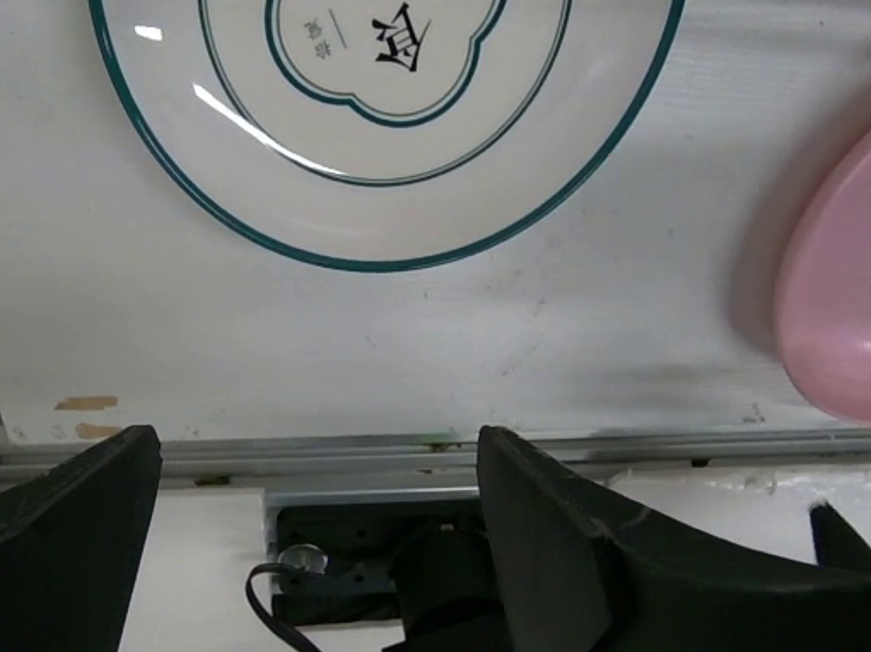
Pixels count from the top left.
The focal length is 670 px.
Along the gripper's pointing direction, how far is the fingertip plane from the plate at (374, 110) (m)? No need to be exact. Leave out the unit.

0.15

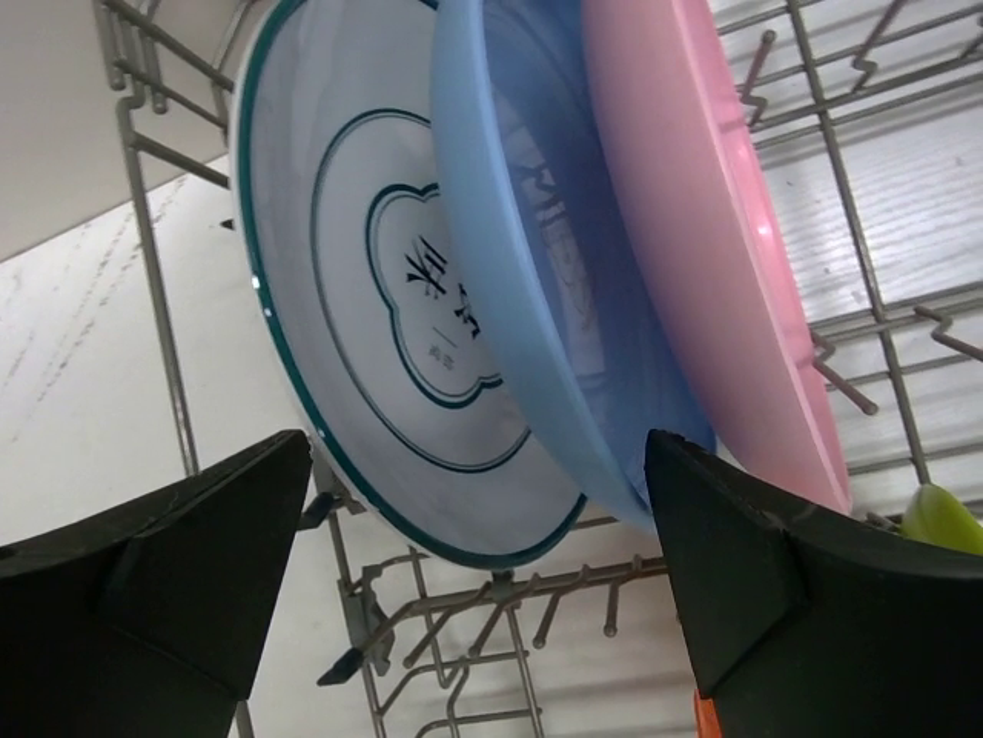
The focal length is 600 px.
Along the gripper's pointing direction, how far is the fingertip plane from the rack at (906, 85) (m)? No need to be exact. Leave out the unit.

0.20

